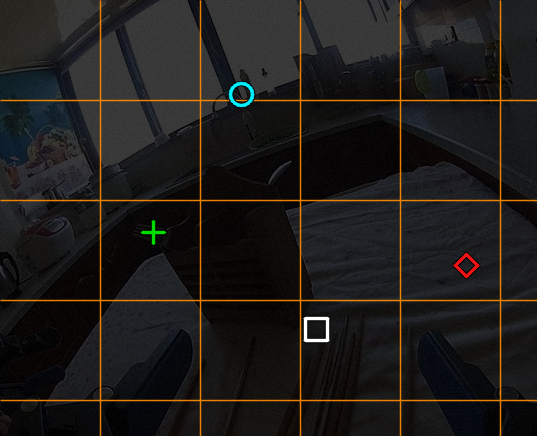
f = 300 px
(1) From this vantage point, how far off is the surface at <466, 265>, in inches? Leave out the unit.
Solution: 11.0
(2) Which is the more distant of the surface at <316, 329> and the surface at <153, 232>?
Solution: surface at <153, 232>
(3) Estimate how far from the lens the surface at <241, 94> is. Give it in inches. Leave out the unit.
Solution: 75.0
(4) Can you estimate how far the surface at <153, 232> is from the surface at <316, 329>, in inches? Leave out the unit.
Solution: 8.8
